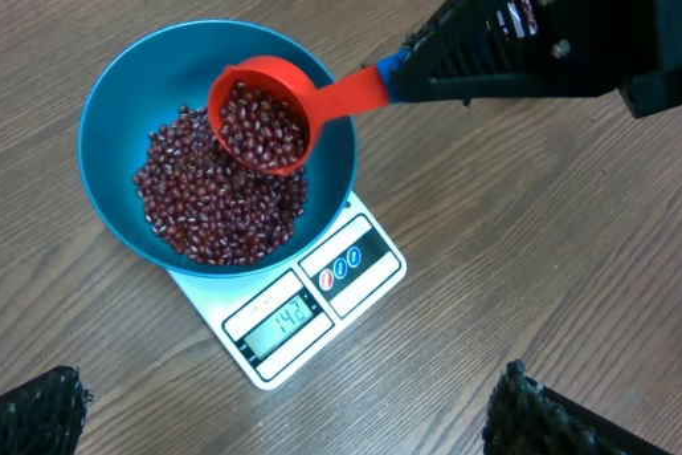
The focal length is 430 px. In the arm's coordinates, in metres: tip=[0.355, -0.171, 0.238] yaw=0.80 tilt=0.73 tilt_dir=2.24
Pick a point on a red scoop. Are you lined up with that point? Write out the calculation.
Red scoop: at (355, 94)
Going straight down, the gripper lands at: (257, 367)
Gap right in the picture ≈ 0.037 m
Gap up in the picture ≈ 0.128 m
Picture right, in the arm's axes = (cos(yaw), sin(yaw)) = (cos(0.80), sin(0.80)) = (0.697, 0.717)
Picture up, in the arm's axes = (-sin(yaw), cos(yaw)) = (-0.717, 0.697)
Move = gap right * picture right + gap up * picture up = 0.037 * (0.697, 0.717) + 0.128 * (-0.717, 0.697) = (-0.066, 0.116) m
Target = tip + move = (0.355, -0.171) + (-0.066, 0.116) = (0.289, -0.055) m
Length of the move = sqrt((-0.066)^2 + 0.116^2) = 0.133 m
Lined up (within 0.02 m)? 0.133 >= 0.02, so no
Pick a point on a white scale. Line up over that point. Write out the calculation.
White scale: at (280, 311)
Going straight down, the gripper lands at: (257, 367)
Gap right in the picture ≈ 0.016 m
Gap up in the picture ≈ 0.041 m
Picture right, in the arm's axes = (cos(yaw), sin(yaw)) = (cos(0.80), sin(0.80)) = (0.697, 0.717)
Picture up, in the arm's axes = (-sin(yaw), cos(yaw)) = (-0.717, 0.697)
Move = gap right * picture right + gap up * picture up = 0.016 * (0.697, 0.717) + 0.041 * (-0.717, 0.697) = (-0.018, 0.040) m
Target = tip + move = (0.355, -0.171) + (-0.018, 0.040) = (0.337, -0.131) m
Length of the move = sqrt((-0.018)^2 + 0.040^2) = 0.044 m
Lined up already (within 0.02 m)? 0.044 >= 0.02, so no
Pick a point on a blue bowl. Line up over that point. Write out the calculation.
Blue bowl: at (162, 73)
Going straight down, the gripper lands at: (257, 367)
Gap right in the picture ≈ -0.074 m
Gap up in the picture ≈ 0.193 m
Picture right, in the arm's axes = (cos(yaw), sin(yaw)) = (cos(0.80), sin(0.80)) = (0.697, 0.717)
Picture up, in the arm's axes = (-sin(yaw), cos(yaw)) = (-0.717, 0.697)
Move = gap right * picture right + gap up * picture up = -0.074 * (0.697, 0.717) + 0.193 * (-0.717, 0.697) = (-0.190, 0.081) m
Target = tip + move = (0.355, -0.171) + (-0.190, 0.081) = (0.165, -0.090) m
Length of the move = sqrt((-0.190)^2 + 0.081^2) = 0.207 m
Lined up already (within 0.02 m)? 0.207 >= 0.02, so no
